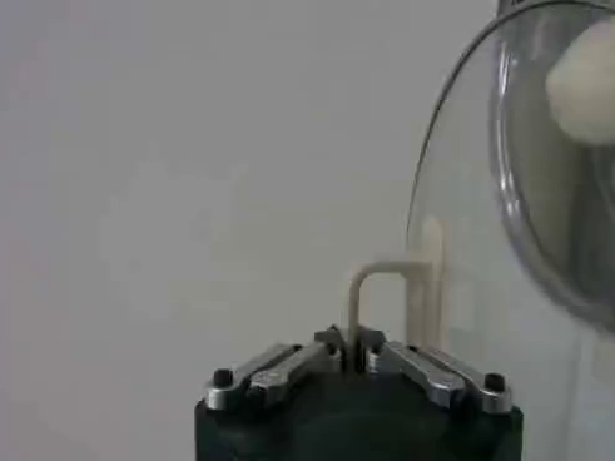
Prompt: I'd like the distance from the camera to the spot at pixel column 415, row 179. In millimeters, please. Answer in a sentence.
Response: The spot at pixel column 415, row 179 sits 493 mm from the camera.

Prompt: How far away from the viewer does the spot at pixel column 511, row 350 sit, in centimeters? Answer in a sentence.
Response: The z-distance from the camera to the spot at pixel column 511, row 350 is 52.4 cm.

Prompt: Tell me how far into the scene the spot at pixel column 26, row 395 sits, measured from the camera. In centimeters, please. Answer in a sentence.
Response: The spot at pixel column 26, row 395 has a depth from the camera of 57.2 cm.

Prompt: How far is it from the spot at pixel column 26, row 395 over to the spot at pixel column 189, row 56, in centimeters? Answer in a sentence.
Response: The segment joining the spot at pixel column 26, row 395 and the spot at pixel column 189, row 56 has a length of 49.6 cm.

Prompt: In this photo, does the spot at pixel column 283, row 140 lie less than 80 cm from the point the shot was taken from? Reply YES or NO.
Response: YES

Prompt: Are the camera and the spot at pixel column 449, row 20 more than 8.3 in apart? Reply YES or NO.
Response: YES

